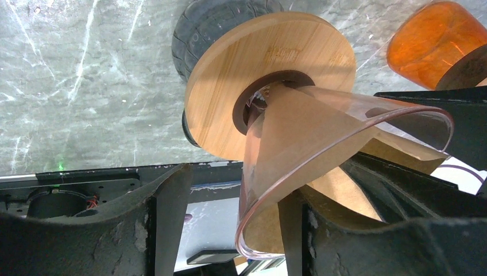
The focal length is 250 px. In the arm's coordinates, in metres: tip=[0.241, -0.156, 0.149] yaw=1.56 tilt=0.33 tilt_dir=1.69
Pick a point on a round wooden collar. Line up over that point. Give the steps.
Round wooden collar: at (289, 42)
Going straight down, the gripper lands at: (218, 129)
Gap right in the image ≈ 0.043 m
Gap up in the image ≈ 0.057 m
Image right, in the arm's axes = (cos(yaw), sin(yaw)) = (cos(1.56), sin(1.56)) = (0.011, 1.000)
Image up, in the arm's axes = (-sin(yaw), cos(yaw)) = (-1.000, 0.011)
Move = gap right × image right + gap up × image up = 0.043 × (0.011, 1.000) + 0.057 × (-1.000, 0.011) = (-0.057, 0.044) m
Target = tip + move = (0.241, -0.156) + (-0.057, 0.044) = (0.184, -0.112) m
Distance to move = √((-0.057)² + 0.044²) = 0.072 m
Lined up to begin with (within 0.02 m)? 0.072 ≥ 0.02, so no
